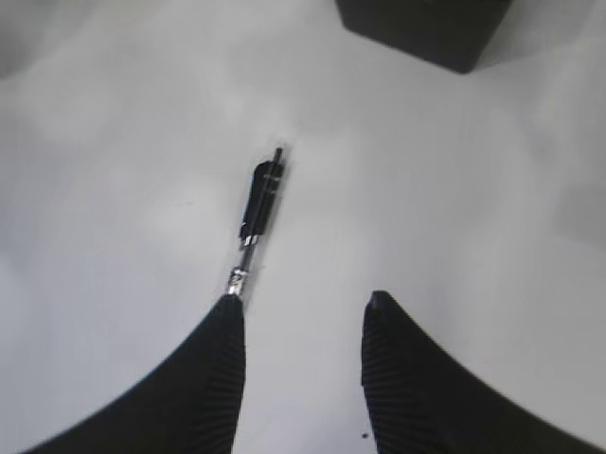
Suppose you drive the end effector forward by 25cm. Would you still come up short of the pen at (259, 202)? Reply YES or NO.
NO
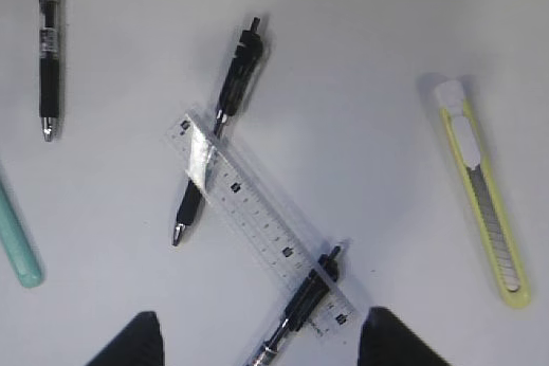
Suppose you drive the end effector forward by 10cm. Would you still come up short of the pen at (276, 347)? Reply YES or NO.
YES
